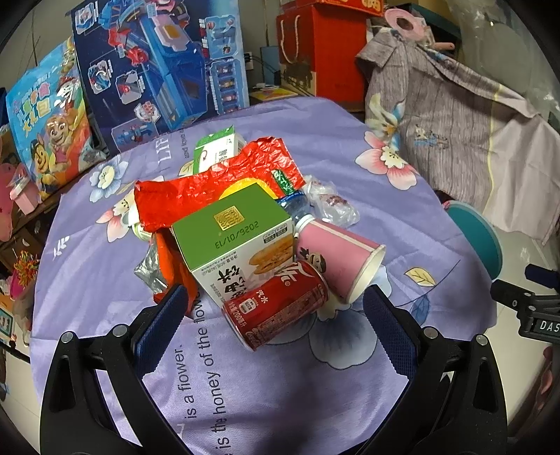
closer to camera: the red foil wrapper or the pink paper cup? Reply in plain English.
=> Closer: the pink paper cup
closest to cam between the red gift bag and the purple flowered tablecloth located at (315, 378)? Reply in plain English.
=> The purple flowered tablecloth is closer.
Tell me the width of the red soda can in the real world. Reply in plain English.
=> Looks like 4.4 cm.
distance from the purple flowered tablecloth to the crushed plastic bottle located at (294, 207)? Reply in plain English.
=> They're about 19.8 cm apart.
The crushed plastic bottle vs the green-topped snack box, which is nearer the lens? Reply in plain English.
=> The green-topped snack box, by the look of it.
